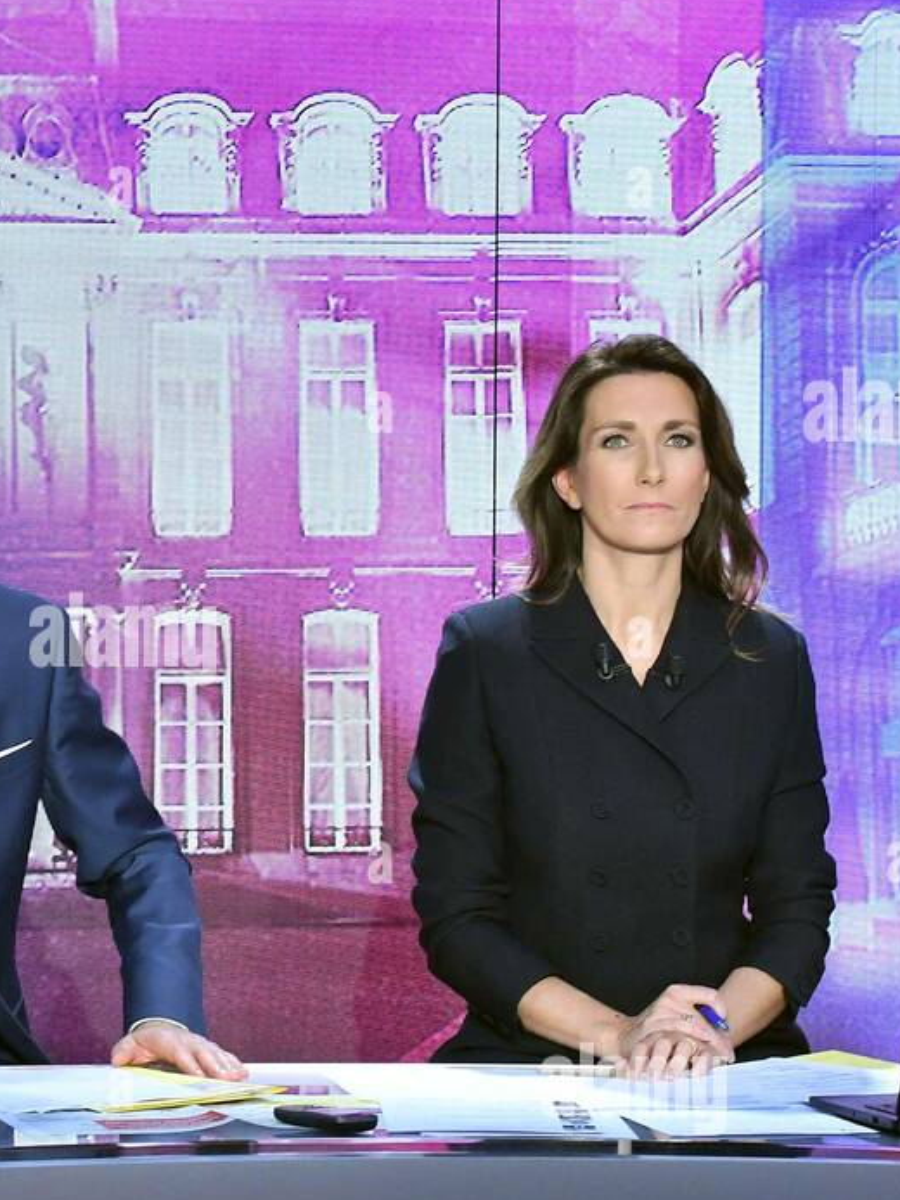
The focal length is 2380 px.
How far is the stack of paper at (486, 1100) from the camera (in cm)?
237.3
